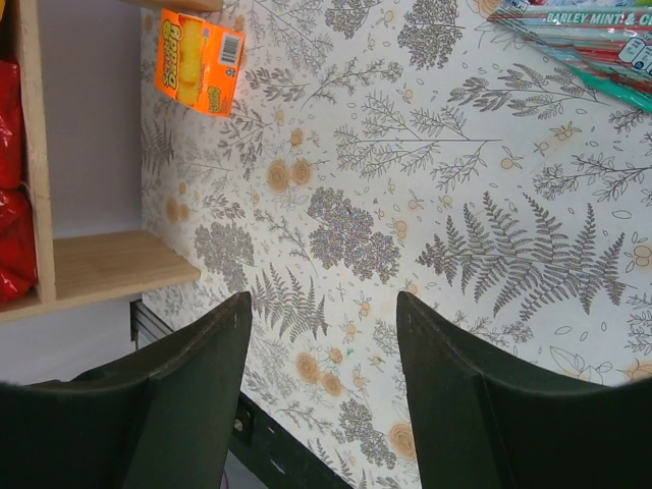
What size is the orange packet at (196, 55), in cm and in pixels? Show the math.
Actual size ≈ 10.2 cm
Endpoints: (187, 105), (204, 21)
Size in the image = sqrt((204 - 187)^2 + (105 - 21)^2) = 86 px
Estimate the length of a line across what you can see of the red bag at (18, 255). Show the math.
Actual size ≈ 12.4 cm
Endpoints: (18, 192), (18, 297)
Size in the image = 297 - 192 = 105 px
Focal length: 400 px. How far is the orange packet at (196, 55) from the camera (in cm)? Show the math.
Distance = focal length * actual size / size in the image = 400 * 10.2 / 86 = 47.4 cm
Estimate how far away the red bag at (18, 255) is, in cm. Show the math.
Distance = focal length * actual size / size in the image = 400 * 12.4 / 105 = 47.2 cm
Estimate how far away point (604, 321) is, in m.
0.277
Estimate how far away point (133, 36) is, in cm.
66.8
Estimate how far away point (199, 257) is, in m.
0.639
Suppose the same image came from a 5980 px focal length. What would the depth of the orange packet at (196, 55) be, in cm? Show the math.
Distance = focal length * actual size / size in the image = 5980 * 10.2 / 86 = 709.3 cm
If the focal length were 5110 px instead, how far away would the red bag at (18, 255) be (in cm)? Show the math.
Distance = focal length * actual size / size in the image = 5110 * 12.4 / 105 = 603.5 cm
